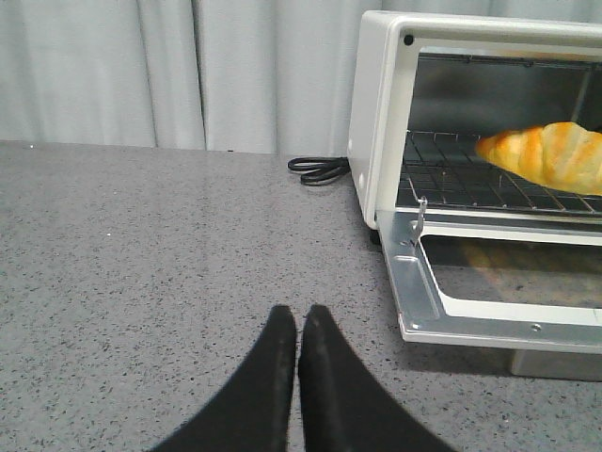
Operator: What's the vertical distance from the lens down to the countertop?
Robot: 218mm.
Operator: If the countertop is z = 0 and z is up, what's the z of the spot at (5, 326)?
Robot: 0mm.
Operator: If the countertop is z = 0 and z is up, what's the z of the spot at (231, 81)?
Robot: 102mm.
